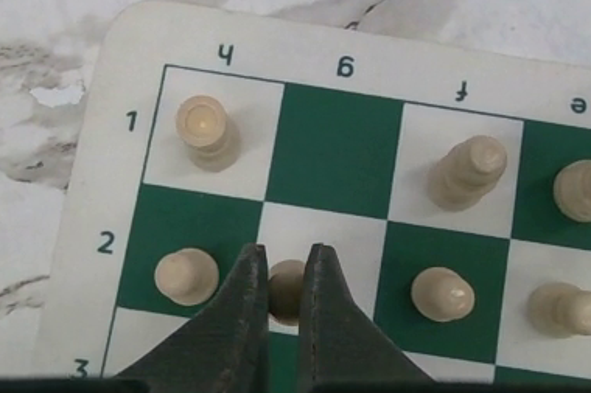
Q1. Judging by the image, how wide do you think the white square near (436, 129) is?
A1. Approximately 3.6cm

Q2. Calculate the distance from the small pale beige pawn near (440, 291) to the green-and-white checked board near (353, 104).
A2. Approximately 6.3cm

